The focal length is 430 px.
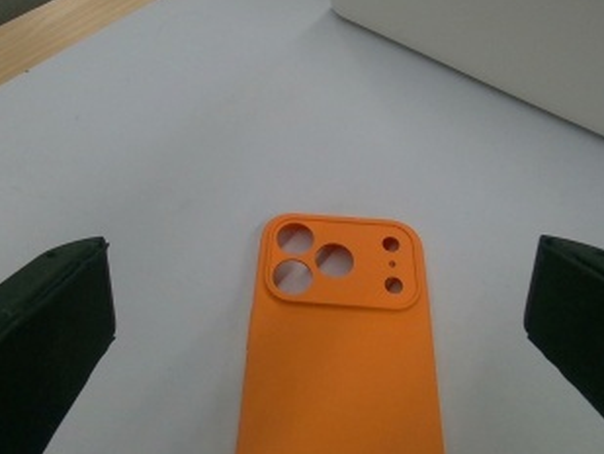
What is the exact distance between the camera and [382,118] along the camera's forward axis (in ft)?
0.84

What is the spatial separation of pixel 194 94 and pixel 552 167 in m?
0.21

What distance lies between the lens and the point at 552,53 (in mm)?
233

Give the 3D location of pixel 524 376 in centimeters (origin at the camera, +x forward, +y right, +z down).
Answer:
(18.3, 9.3, 6.2)

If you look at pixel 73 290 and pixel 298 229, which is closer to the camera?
pixel 73 290

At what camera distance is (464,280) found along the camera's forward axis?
0.20 metres

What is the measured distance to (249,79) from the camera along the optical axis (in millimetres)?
270

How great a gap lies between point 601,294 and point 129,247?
19.0cm

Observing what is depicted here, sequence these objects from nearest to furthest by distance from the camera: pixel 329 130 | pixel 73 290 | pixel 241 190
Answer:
pixel 73 290, pixel 241 190, pixel 329 130

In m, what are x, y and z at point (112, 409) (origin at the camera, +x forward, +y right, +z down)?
(0.166, -0.077, 0.074)

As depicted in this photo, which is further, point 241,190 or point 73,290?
point 241,190

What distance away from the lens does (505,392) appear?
17.9cm

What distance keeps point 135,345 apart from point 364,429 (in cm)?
10.0

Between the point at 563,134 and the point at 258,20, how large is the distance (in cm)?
21.1

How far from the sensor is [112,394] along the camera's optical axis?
0.554ft

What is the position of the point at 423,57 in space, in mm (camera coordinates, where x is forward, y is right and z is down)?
(287, 80, -113)

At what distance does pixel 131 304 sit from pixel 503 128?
22.7 cm

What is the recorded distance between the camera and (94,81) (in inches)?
10.37

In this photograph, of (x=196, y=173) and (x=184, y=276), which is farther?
(x=196, y=173)

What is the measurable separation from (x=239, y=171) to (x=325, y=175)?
4.7 cm

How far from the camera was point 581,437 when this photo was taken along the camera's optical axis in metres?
0.17

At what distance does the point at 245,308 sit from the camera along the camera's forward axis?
19.1cm

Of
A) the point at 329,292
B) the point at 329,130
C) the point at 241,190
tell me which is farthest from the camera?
the point at 329,130
